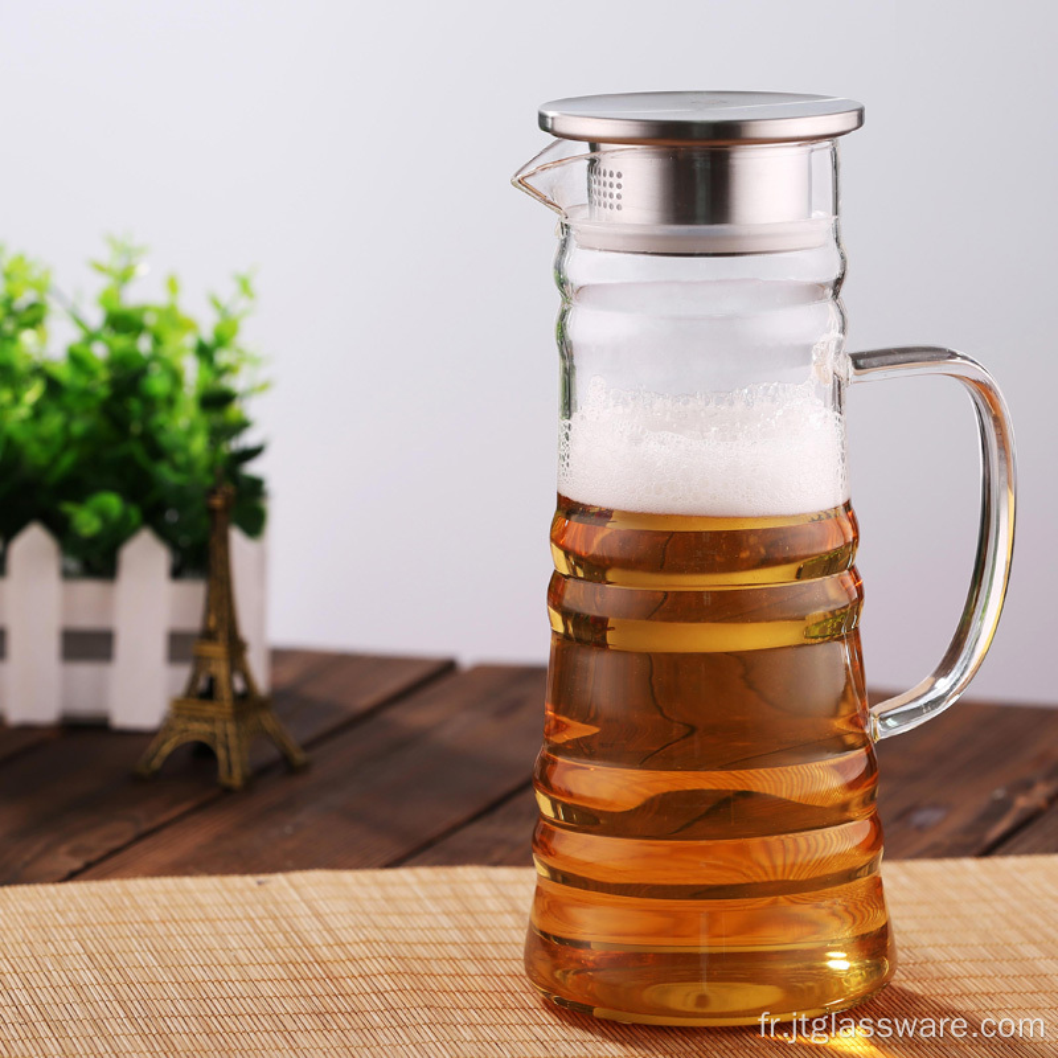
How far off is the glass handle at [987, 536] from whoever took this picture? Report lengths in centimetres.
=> Maybe 71.0 cm.
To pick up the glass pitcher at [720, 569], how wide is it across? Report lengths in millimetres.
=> About 125 mm, judging by the image.
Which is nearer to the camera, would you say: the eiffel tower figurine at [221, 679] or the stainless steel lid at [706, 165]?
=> The nearer one is the stainless steel lid.
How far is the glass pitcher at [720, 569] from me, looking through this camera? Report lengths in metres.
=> Depth: 0.667 m.
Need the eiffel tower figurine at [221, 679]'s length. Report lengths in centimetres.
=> Somewhere around 12.0 cm.
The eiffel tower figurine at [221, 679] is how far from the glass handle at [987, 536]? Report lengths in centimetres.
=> Close to 37.7 cm.
